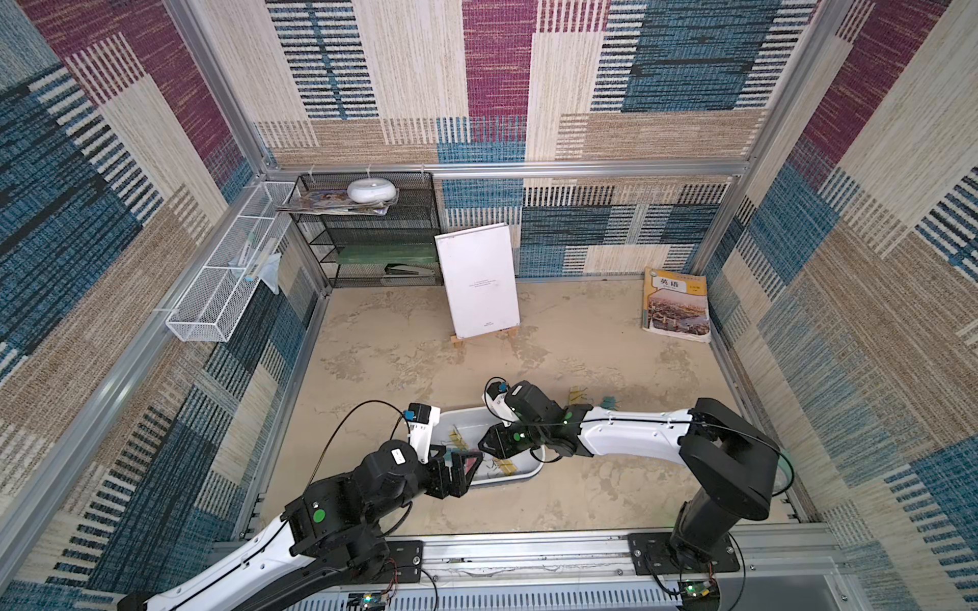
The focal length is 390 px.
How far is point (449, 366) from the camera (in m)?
1.029
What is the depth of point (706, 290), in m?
1.170
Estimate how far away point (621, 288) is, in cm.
120.8
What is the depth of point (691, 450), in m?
0.462
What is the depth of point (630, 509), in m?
0.811
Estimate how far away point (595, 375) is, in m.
1.020
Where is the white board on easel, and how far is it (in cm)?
(482, 290), 95.9 cm
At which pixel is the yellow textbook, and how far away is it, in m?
(675, 304), 1.148 m
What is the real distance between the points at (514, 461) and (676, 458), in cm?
44.8
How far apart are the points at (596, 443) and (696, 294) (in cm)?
78.3
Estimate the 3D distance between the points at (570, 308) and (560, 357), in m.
0.178
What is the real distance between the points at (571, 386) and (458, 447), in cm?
32.5
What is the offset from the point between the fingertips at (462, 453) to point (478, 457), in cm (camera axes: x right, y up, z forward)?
3.1, 0.8, -4.4
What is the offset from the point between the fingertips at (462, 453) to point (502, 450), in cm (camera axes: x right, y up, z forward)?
7.4, -0.4, 2.7
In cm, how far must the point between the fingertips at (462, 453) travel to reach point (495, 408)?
12.1
